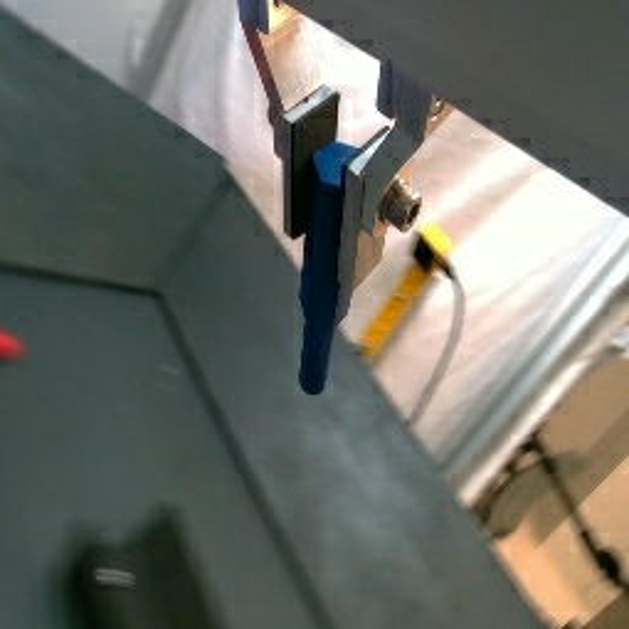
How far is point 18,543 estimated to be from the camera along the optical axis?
0.893 ft

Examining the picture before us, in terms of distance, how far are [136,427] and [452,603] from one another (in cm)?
38.5

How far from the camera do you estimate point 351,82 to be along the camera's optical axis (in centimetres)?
69.1

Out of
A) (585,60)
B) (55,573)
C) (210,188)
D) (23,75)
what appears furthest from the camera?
(210,188)

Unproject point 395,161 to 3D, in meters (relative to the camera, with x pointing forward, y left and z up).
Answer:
(0.102, -0.021, 0.030)

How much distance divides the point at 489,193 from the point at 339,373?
29.8 cm

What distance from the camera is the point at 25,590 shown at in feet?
0.852

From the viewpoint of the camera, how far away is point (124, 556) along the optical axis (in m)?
0.312

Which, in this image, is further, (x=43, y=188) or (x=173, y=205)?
(x=173, y=205)

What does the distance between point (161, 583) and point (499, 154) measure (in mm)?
584

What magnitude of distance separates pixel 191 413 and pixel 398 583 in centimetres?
29.2

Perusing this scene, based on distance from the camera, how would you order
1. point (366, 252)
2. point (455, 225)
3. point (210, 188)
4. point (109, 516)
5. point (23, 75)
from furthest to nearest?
1. point (210, 188)
2. point (455, 225)
3. point (23, 75)
4. point (109, 516)
5. point (366, 252)

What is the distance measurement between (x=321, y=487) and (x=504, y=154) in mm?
439

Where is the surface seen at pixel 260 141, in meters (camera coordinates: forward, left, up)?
(0.720, 0.102, 0.242)

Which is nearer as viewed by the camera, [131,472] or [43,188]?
[131,472]

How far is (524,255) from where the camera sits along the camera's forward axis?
551 mm

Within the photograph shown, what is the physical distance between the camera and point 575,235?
0.526m

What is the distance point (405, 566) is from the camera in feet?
1.485

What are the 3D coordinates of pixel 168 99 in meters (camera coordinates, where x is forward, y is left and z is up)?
(0.821, 0.313, 0.346)

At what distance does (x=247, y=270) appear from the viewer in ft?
2.027

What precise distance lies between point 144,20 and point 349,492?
88.4 centimetres

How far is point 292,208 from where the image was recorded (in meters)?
0.137

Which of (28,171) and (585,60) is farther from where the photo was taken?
(28,171)
